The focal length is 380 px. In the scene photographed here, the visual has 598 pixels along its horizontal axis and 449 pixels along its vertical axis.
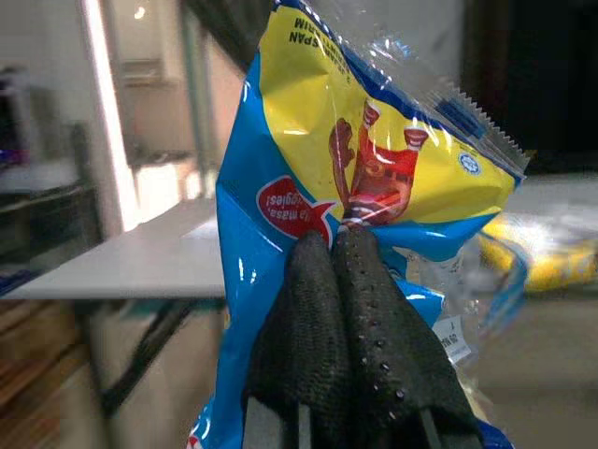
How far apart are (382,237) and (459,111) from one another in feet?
0.162

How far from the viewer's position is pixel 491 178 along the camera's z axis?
11.9 cm

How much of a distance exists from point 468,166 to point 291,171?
5.9 cm

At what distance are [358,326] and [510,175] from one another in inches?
3.58

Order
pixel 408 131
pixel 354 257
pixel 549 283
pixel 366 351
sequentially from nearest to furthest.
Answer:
pixel 366 351 < pixel 354 257 < pixel 408 131 < pixel 549 283

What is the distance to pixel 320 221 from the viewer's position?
100 millimetres

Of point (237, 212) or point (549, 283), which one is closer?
point (237, 212)

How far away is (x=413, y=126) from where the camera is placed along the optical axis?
11.5cm

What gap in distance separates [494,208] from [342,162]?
0.056 meters

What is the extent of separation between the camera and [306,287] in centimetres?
6.8

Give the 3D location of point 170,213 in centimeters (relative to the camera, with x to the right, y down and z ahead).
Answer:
(-30.9, -2.2, 90.3)

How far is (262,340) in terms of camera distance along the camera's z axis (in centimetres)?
6.4

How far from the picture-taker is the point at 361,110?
10.8cm

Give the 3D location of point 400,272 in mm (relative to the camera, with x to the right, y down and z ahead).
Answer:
(31, 15, 118)

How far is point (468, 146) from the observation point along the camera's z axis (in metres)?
0.120

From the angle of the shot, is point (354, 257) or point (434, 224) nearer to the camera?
point (354, 257)

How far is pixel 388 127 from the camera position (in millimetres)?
113

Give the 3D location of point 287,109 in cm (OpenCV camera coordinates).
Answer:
(-0.3, -2.8, 9.4)

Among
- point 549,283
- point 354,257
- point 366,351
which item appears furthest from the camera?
point 549,283

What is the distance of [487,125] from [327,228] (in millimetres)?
68

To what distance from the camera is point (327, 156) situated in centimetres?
9.9

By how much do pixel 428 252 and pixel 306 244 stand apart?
48 millimetres

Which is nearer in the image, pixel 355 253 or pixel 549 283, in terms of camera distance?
pixel 355 253
